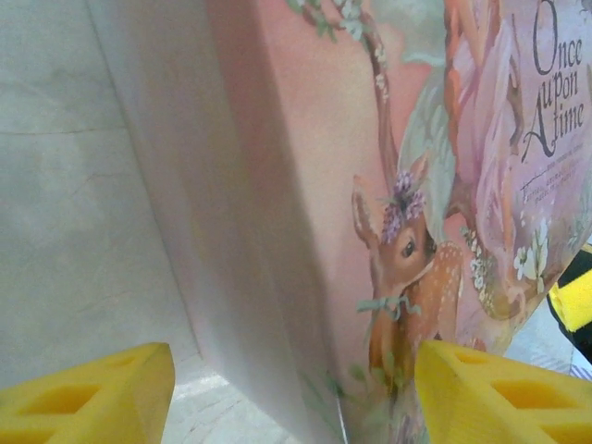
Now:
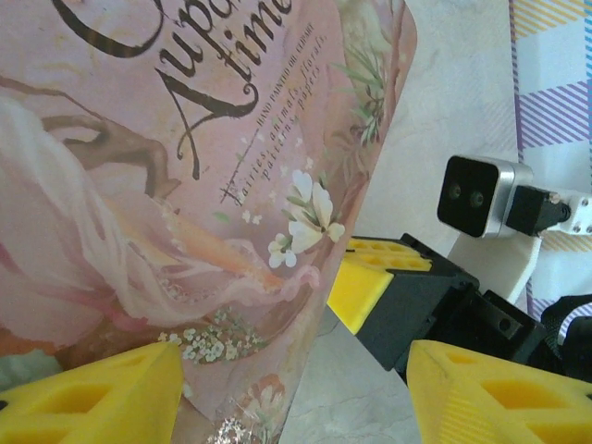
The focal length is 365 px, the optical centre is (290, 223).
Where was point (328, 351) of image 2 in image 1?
hidden
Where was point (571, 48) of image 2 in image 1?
out of view
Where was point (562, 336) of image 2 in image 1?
out of view
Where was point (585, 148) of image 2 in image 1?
out of view
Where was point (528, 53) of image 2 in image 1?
out of view
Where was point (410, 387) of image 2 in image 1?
on the gripper
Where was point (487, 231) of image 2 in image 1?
out of view
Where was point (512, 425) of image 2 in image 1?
on the gripper
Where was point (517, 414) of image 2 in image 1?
on the gripper
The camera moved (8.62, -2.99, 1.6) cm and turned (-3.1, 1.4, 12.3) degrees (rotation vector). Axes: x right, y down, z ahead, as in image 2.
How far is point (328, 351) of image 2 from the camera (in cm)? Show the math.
Same point in image 1: hidden, so can't triangulate
Depth by eye ~ 26.4 cm
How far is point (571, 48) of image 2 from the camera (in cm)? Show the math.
Same point in image 1: out of view, so can't triangulate
Depth by eye ~ 54.0 cm
